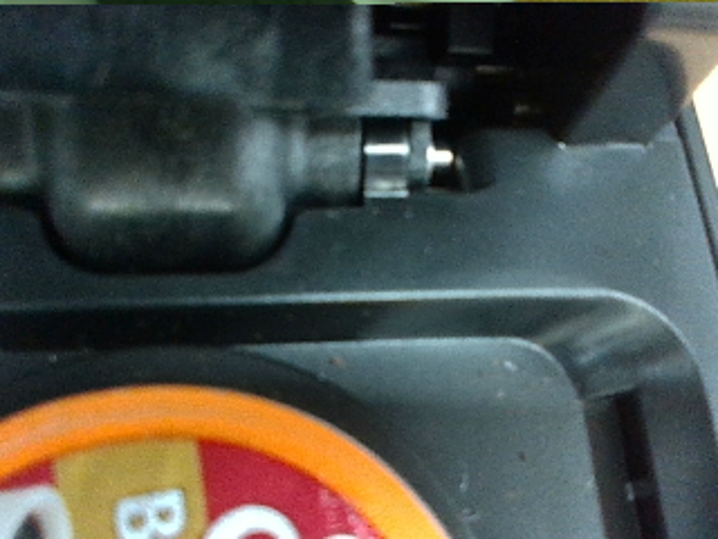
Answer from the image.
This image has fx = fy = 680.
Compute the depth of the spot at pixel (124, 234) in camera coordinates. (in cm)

6.3 centimeters or so.

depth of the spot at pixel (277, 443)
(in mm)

Close to 51 millimeters.

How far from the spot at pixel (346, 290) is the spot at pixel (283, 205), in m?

It comes to 0.011 meters.

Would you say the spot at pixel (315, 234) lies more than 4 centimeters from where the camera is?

Yes

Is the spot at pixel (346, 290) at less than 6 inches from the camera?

Yes

